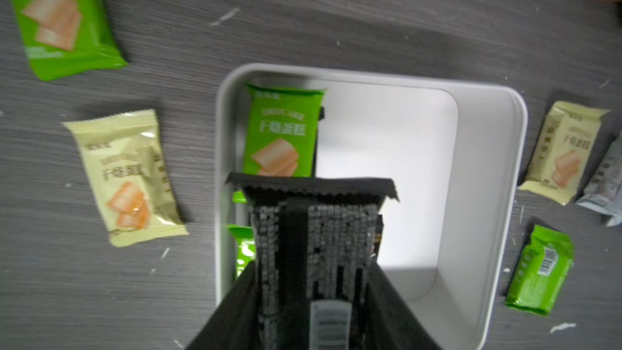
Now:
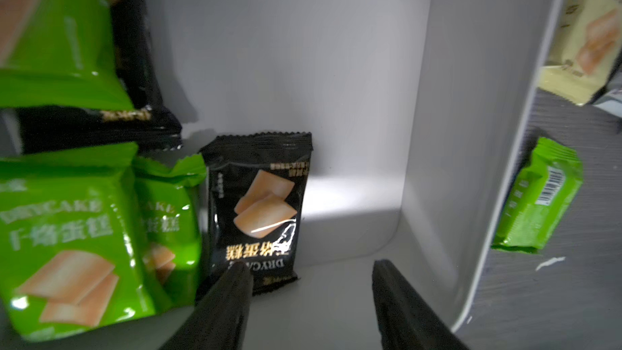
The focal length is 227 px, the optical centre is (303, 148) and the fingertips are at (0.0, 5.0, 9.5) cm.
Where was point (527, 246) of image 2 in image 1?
[535, 308]
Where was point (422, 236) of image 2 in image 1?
[452, 288]
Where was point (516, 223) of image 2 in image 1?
[524, 287]
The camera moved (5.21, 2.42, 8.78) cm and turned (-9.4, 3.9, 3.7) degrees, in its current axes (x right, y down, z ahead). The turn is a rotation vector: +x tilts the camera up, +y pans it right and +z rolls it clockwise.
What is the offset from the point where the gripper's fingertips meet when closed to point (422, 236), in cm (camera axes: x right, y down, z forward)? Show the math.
Match in image 1: (452, 288)
Lens distortion: small
Corrected for the turn = (452, 288) rotated by (9.4, -3.9, -3.7) degrees = (427, 229)
Disparity in y = 229 − 236 = -7 px, too small to triangulate
Depth by eye ≈ 12.6 cm
Right of the camera ≈ 6.6 cm
Down from the camera ≈ 4.6 cm
From the fingertips = (right, down, depth) − fingertips = (6.6, 4.6, 12.6) − (0.0, 5.0, 9.5) = (6.6, -0.4, 3.1) cm
Between the fingers? no
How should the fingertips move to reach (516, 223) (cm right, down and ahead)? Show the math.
Match in image 1: (524, 287)
Lens distortion: small
Corrected for the turn = (524, 287) rotated by (9.4, -3.9, -3.7) degrees = (488, 222)
Disparity in x = 488 − 516 = -28 px
Pixels from centre = 488 − 303 = 185 px
Depth = (focal length × move right − pixels from centre × move ahead) / disparity = (227 × 5.21 − 185 × 8.78) / (-28) = (1182.67 − 1624.3) / (-28) = -441.63 / (-28) = 15.8 cm
Right of the camera ≈ 14.9 cm
Down from the camera ≈ 4.9 cm
From the fingertips = (right, down, depth) − fingertips = (14.9, 4.9, 15.8) − (0.0, 5.0, 9.5) = (14.9, -0.1, 6.3) cm
Between the fingers? no
